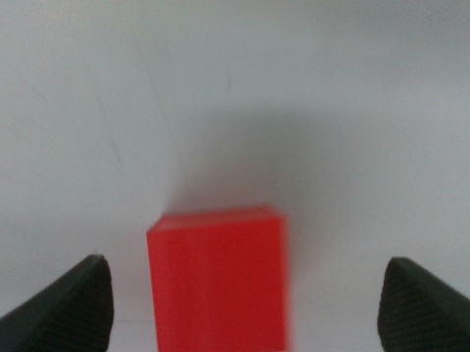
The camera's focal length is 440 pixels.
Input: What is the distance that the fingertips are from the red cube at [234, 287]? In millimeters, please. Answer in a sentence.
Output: The gap between the jaw tips and the red cube at [234, 287] is about 39 millimeters.
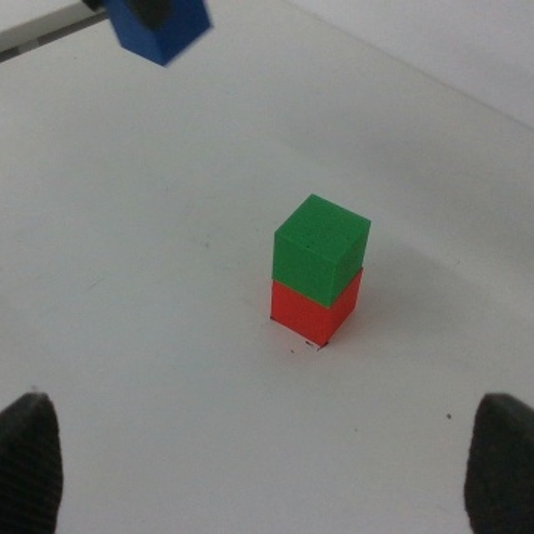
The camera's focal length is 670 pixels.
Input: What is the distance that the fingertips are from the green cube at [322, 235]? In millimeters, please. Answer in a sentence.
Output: The gap between the jaw tips and the green cube at [322, 235] is about 353 millimeters.
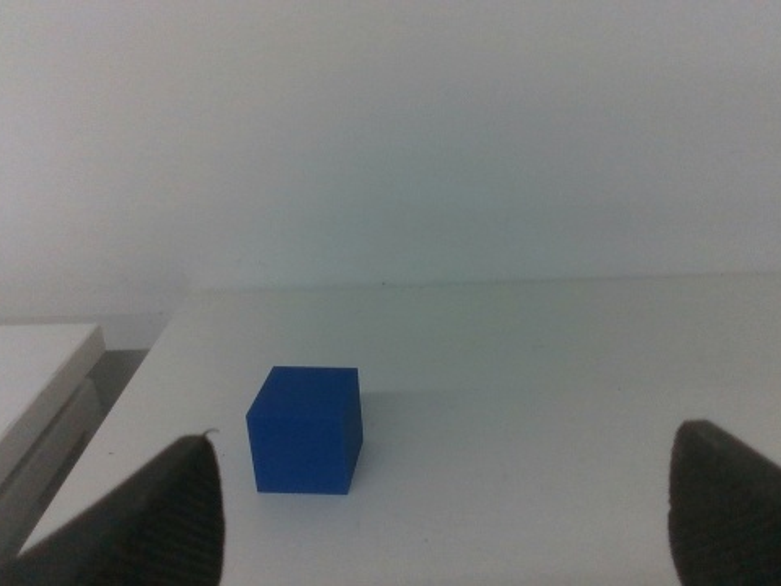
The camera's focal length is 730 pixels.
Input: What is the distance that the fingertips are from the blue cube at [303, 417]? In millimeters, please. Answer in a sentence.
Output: The gap between the jaw tips and the blue cube at [303, 417] is about 274 millimeters.
